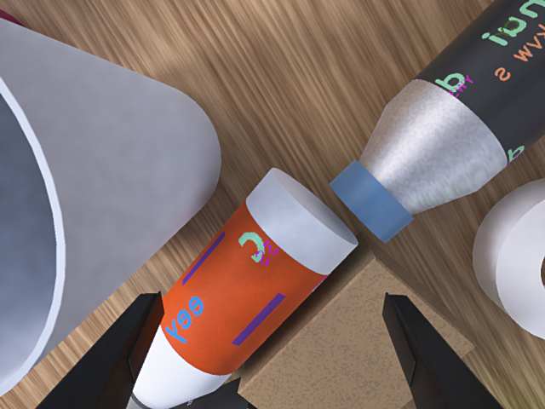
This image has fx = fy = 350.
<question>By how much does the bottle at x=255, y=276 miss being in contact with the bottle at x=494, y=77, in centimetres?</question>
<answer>Around 0.7 centimetres.</answer>
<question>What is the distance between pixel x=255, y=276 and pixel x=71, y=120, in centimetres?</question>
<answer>Around 7.7 centimetres.</answer>
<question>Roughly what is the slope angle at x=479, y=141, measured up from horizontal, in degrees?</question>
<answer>Around 6°.</answer>
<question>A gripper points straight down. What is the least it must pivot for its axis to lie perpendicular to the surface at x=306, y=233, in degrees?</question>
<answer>Around 2°.</answer>
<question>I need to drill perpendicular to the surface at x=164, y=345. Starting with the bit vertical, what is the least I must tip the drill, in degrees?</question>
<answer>Around 27°.</answer>
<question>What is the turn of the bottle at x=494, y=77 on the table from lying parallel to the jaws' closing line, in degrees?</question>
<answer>Around 45°.</answer>
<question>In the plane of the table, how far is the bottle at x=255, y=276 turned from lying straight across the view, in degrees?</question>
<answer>Around 50°.</answer>
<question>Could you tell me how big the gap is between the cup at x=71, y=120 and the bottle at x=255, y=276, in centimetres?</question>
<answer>Around 1.1 centimetres.</answer>
